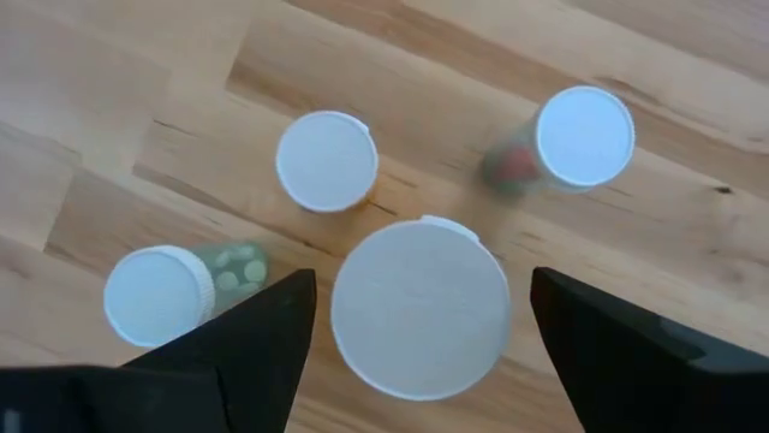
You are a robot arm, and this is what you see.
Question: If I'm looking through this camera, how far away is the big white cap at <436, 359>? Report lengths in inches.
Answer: Somewhere near 3 in.

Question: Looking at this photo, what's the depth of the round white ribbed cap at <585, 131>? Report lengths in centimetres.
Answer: It's about 10 cm away.

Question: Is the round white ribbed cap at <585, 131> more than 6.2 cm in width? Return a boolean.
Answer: false

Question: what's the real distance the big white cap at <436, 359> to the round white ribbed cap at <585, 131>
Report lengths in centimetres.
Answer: Just about 7 cm.

